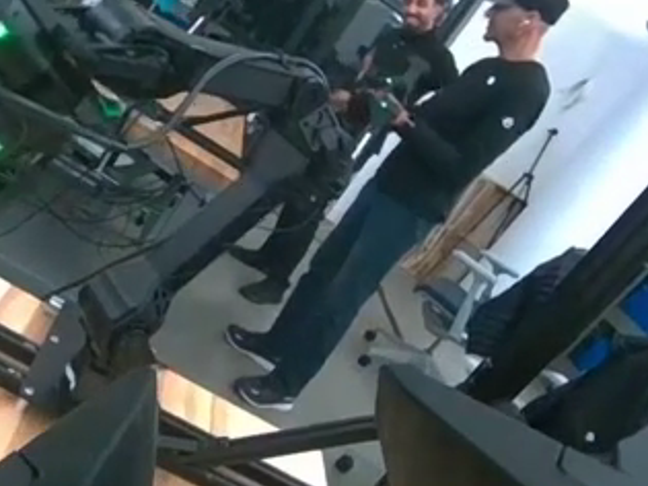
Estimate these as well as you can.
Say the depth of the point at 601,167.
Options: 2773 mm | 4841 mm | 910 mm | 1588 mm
4841 mm
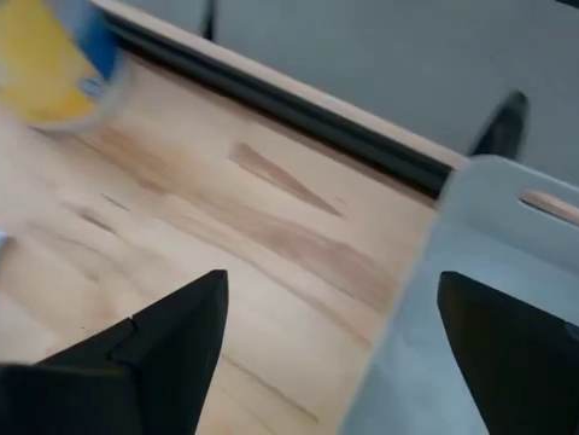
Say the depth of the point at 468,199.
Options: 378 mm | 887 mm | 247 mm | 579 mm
247 mm
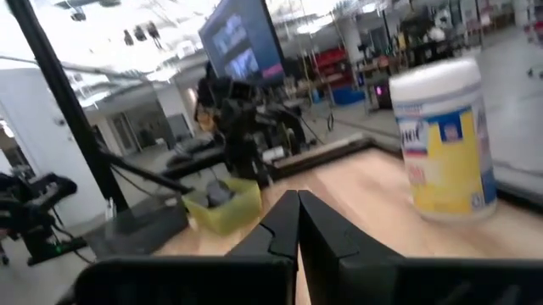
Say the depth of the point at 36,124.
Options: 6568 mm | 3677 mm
3677 mm
